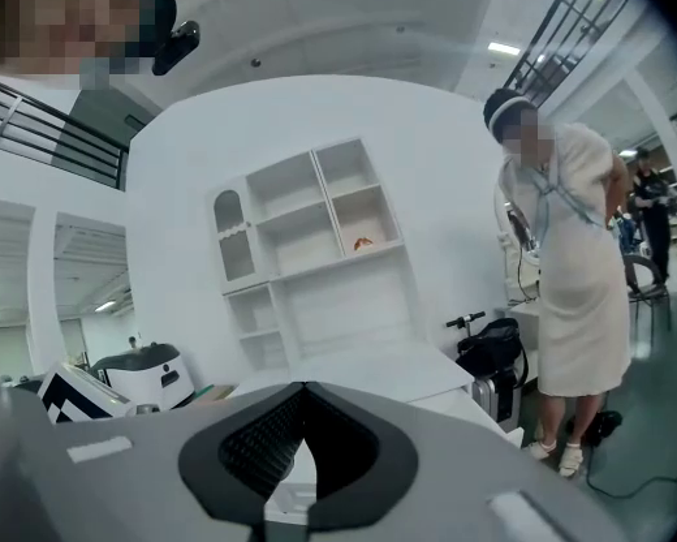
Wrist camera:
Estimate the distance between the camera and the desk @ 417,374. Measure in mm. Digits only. 654
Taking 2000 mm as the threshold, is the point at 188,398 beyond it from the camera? no
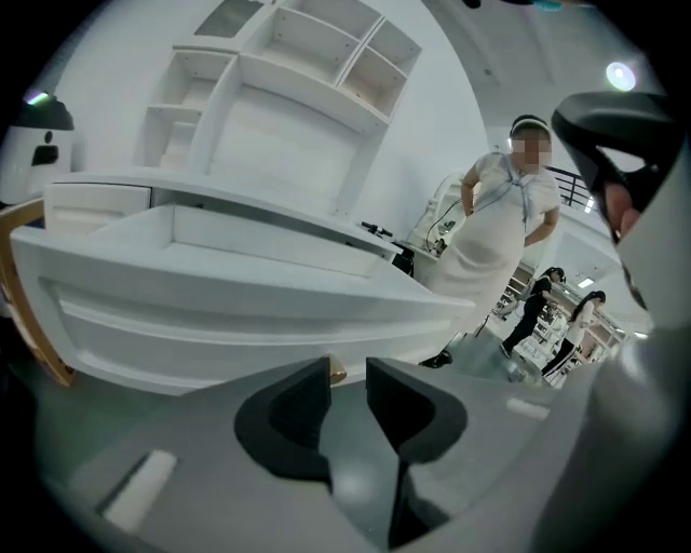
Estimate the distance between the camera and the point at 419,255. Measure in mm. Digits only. 1005
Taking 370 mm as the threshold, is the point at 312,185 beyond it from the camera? yes
